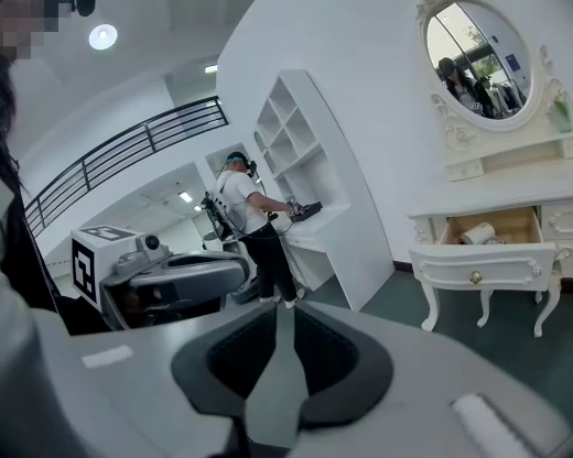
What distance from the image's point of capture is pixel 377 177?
1.080 m

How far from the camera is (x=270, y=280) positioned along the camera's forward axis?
1666mm

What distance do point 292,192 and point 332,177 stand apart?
1.465ft

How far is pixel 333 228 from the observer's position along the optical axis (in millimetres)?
1078

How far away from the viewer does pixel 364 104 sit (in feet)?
2.761

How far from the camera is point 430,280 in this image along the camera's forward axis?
0.386m

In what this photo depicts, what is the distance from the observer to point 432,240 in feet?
1.804

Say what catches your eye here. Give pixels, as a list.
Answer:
- hair dryer [480, 235]
- oval mirror [480, 47]

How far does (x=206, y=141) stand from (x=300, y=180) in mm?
2210

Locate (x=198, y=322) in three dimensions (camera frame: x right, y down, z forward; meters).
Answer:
(-0.043, 0.047, 0.072)

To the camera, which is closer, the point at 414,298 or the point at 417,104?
the point at 417,104

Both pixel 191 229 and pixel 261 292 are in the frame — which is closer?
pixel 261 292

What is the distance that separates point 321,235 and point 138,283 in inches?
39.13

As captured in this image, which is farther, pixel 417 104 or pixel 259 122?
pixel 259 122

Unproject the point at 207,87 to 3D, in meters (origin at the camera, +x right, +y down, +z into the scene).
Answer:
(-1.879, -3.337, 2.947)

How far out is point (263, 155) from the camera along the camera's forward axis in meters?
1.779

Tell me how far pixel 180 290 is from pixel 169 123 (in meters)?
3.805

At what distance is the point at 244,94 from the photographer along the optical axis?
6.147 feet
